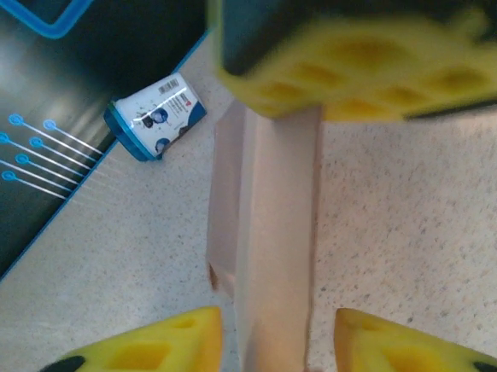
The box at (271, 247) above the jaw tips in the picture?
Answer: yes
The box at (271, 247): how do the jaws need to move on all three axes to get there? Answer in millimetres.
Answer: 2mm to the left, then 26mm up, then 1mm forward
